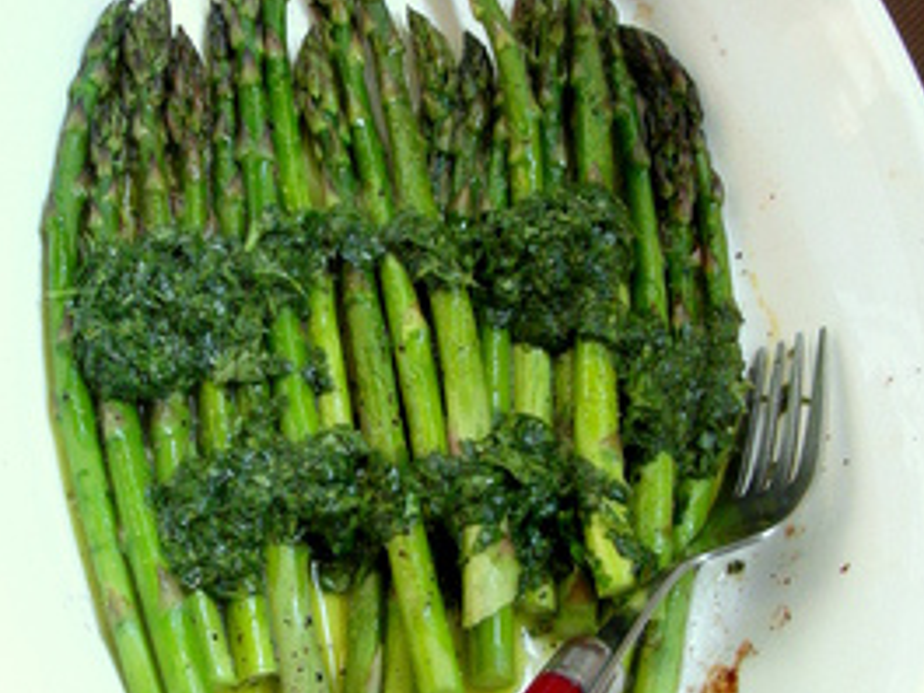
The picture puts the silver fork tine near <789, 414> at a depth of 42.1 cm.
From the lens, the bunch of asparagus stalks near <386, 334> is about 42.7 cm away.
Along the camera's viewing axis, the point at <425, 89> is 46.6 cm out.
